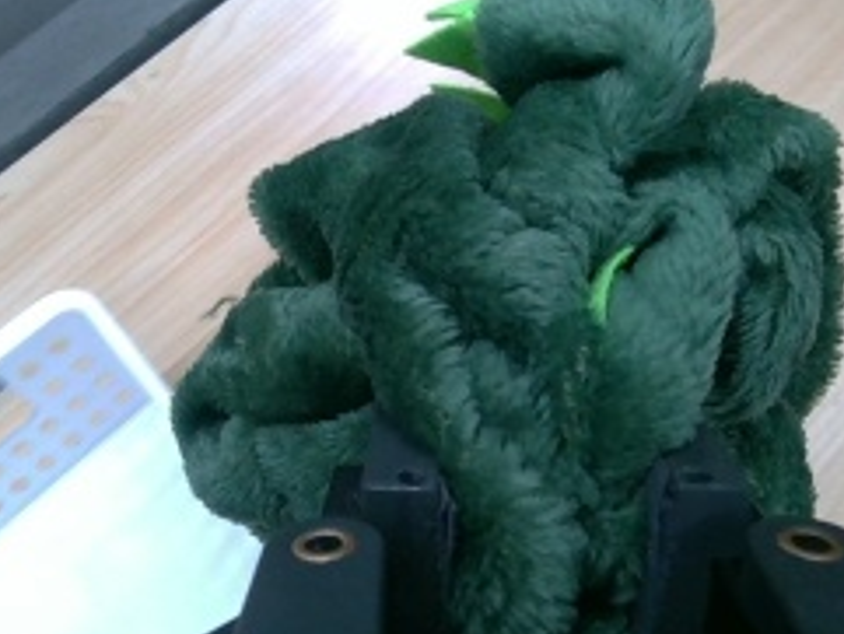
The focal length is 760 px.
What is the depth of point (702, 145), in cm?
9.0
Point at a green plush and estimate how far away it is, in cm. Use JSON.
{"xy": [551, 285], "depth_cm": 7.4}
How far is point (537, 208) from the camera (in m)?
0.075
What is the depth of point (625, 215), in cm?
8.0
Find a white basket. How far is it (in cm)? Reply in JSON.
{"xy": [61, 548], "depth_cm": 32.1}
